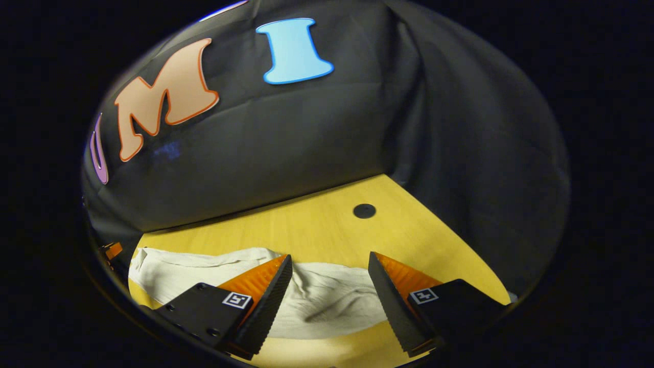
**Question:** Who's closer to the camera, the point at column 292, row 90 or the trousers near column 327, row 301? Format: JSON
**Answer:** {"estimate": "trousers near column 327, row 301"}

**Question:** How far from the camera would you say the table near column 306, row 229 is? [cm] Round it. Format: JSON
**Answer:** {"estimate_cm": 37}

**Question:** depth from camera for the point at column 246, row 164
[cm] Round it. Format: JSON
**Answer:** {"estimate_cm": 37}

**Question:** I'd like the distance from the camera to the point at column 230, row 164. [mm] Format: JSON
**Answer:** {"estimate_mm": 352}

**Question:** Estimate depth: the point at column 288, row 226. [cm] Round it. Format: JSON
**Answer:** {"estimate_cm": 39}

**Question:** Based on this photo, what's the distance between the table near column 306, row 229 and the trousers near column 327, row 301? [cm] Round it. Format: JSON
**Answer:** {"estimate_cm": 20}

